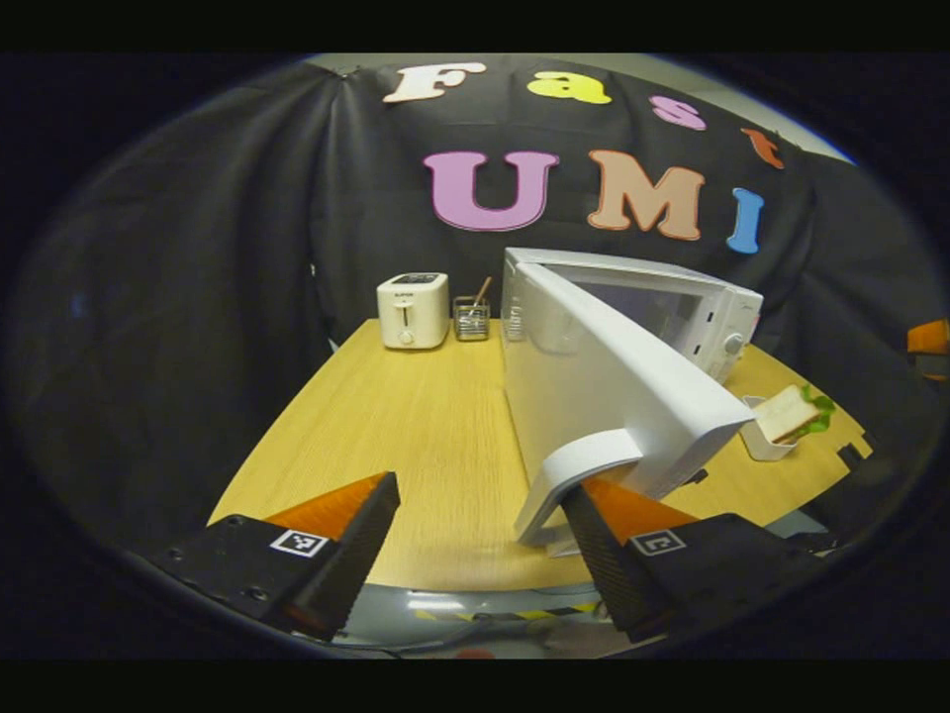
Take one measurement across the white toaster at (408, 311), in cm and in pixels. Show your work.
Actual span ≈ 13.4 cm
Edges: (378, 312), (448, 310)
Span in the image = √((448 − 378)² + (312 − 310)²) = 70 px
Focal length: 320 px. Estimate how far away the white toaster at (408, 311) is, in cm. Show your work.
Depth = focal length × actual span ÷ span in the image = 320 × 13.4 ÷ 70 = 61.3 cm
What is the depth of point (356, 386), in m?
0.470
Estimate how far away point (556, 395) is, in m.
0.223
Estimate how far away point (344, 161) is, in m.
0.592
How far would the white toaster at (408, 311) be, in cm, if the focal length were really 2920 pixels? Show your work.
Depth = focal length × actual span ÷ span in the image = 2920 × 13.4 ÷ 70 = 559.0 cm
